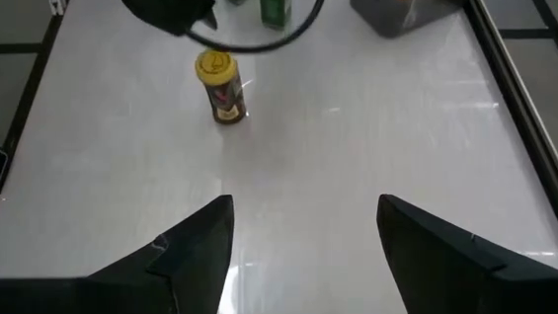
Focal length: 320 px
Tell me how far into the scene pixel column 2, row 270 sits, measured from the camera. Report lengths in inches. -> 15.2 inches
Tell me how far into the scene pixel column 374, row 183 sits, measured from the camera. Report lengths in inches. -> 16.6 inches
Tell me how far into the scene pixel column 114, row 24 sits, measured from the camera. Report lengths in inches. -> 22.4 inches
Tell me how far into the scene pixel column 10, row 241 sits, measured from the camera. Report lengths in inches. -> 15.8 inches
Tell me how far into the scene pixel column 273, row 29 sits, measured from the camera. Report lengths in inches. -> 21.7 inches
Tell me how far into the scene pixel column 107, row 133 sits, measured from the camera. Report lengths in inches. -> 18.4 inches
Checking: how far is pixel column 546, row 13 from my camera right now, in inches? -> 66.4 inches
